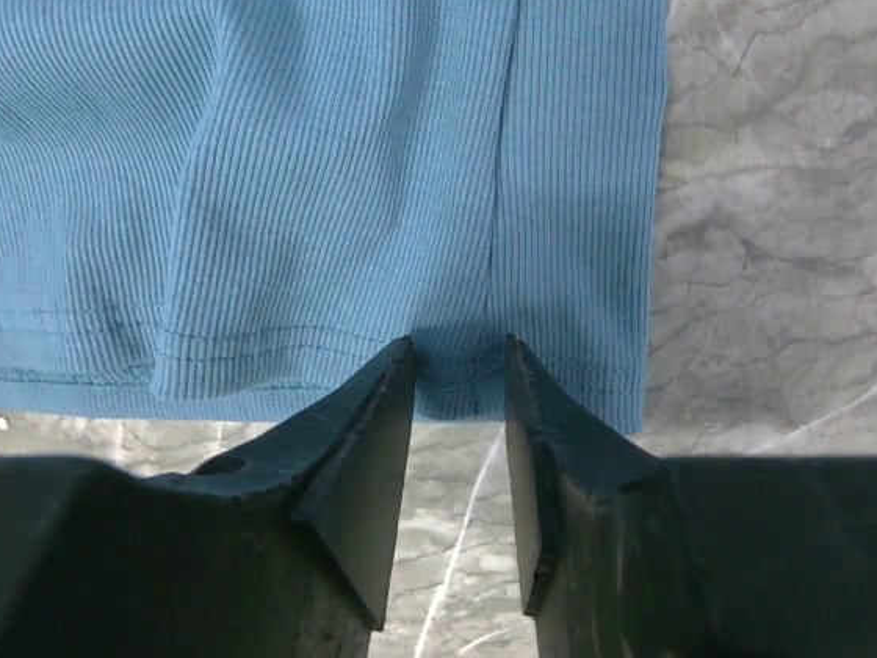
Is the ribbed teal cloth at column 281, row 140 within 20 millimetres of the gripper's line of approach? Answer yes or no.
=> no
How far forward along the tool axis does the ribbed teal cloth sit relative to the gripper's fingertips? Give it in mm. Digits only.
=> 28
